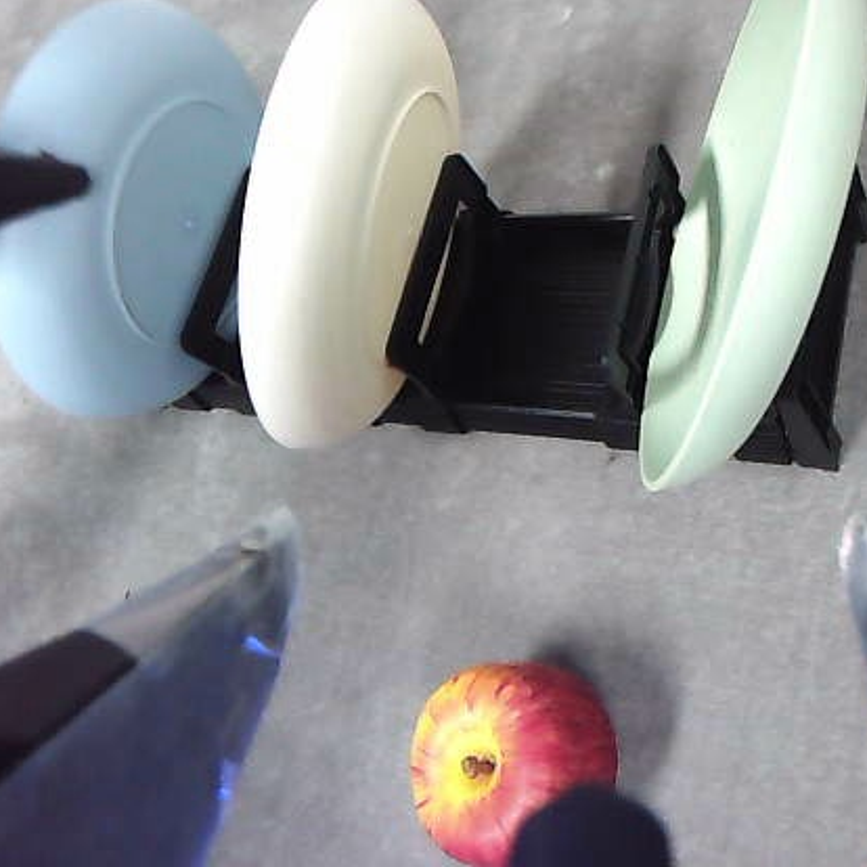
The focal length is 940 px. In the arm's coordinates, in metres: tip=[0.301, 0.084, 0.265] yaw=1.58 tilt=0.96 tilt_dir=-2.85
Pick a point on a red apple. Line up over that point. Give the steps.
Red apple: at (512, 759)
Spot straight below the gripper: (829, 775)
Offset right in the image ~ -0.097 m
Offset up in the image ~ 0.002 m
Image right, in the arm's axes = (cos(yaw), sin(yaw)) = (cos(1.58), sin(1.58)) = (-0.009, 1.000)
Image up, in the arm's axes = (-sin(yaw), cos(yaw)) = (-1.000, -0.009)
Move = offset right * image right + offset up * image up = -0.097 * (-0.009, 1.000) + 0.002 * (-1.000, -0.009) = (-0.001, -0.097) m
Target = tip + move = (0.301, 0.084) + (-0.001, -0.097) = (0.300, -0.013) m
Distance to move = sqrt((-0.001)**2 + (-0.097)**2) = 0.097 m
Already lined up (within 0.02 m)? 0.097 >= 0.02, so no
